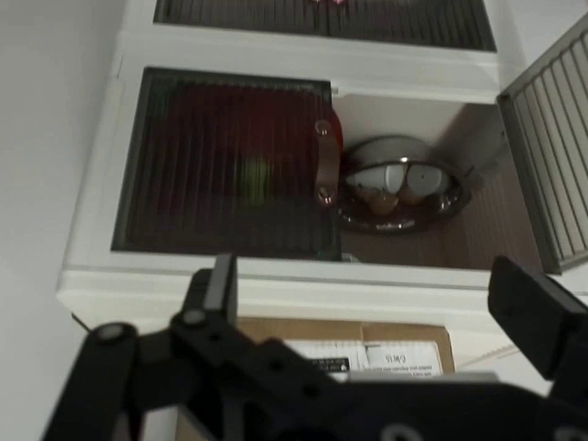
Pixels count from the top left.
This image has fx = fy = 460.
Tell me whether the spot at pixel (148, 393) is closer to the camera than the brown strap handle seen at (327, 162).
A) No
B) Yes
B
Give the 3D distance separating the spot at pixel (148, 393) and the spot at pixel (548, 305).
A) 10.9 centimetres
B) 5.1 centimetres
A
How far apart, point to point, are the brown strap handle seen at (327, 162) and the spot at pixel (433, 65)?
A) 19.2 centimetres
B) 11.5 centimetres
A
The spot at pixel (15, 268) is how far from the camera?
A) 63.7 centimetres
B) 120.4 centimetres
A
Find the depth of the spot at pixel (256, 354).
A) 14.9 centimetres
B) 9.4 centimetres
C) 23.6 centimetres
B
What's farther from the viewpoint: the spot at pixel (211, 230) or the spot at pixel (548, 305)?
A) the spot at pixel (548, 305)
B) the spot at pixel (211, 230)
B
